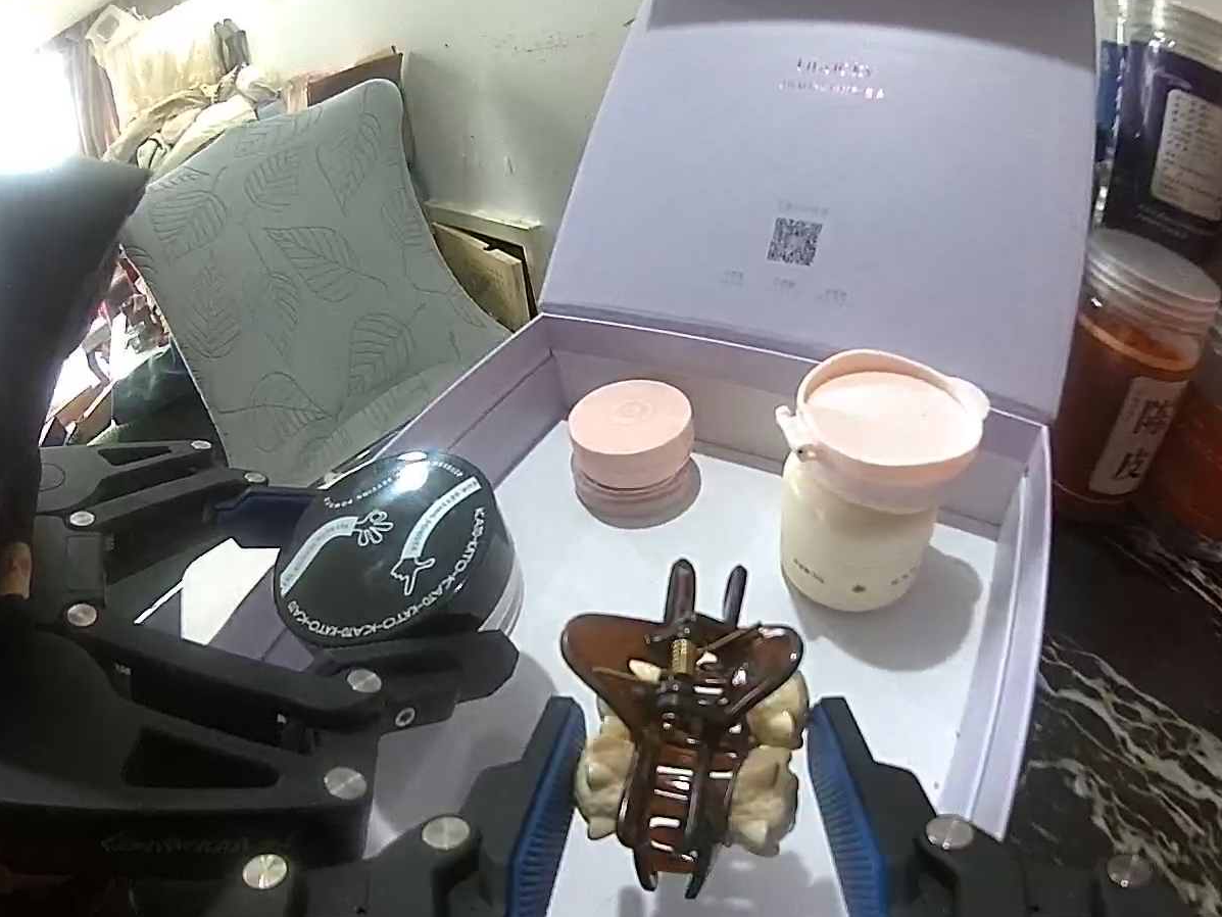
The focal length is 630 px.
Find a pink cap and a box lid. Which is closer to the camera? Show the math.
Pink cap: pixel (628, 429), depth ≈ 24.3 cm
Box lid: pixel (838, 143), depth ≈ 21.1 cm
Compare the depths: 21.1 < 24.3
Closer to the camera: box lid
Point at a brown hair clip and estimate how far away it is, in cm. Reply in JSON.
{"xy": [719, 669], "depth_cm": 11.4}
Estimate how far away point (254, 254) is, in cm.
59.8
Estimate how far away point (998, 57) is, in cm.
17.9
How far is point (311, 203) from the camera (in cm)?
63.4
